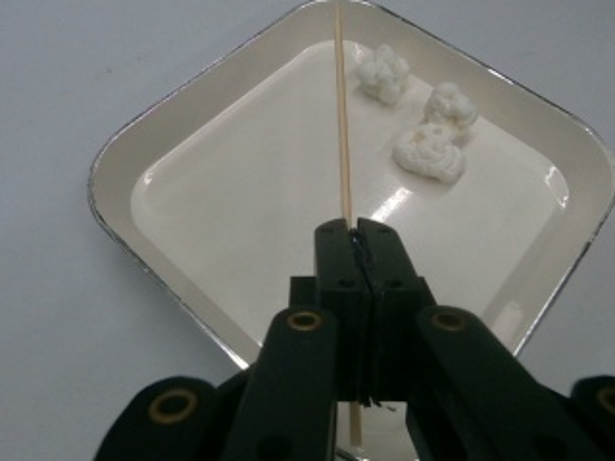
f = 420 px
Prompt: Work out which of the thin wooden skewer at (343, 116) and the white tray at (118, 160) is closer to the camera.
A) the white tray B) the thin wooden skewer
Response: A)

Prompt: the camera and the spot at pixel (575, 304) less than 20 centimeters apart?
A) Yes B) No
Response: A)

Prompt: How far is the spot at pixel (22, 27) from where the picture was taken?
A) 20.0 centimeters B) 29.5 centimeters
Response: A)

